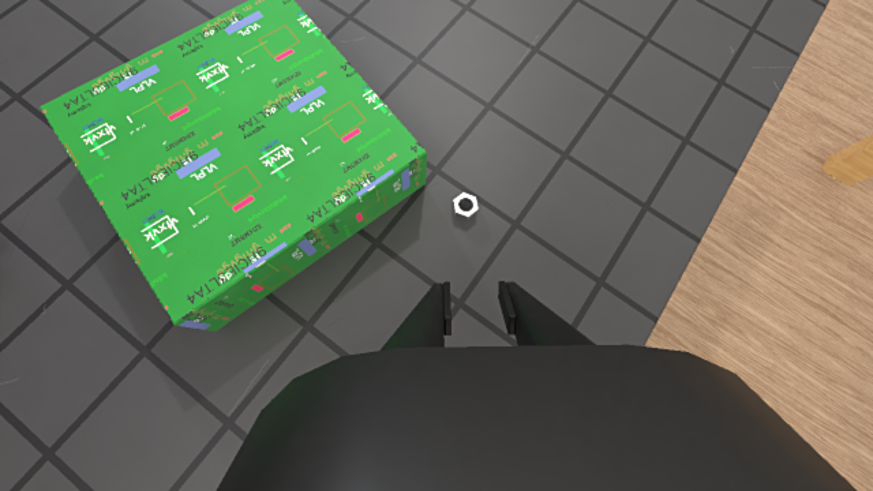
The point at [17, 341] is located 0.229 m from the end effector's fingertips.
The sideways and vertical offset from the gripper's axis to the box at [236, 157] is 0.110 m to the left and 0.035 m up.
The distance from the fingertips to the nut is 0.096 m.
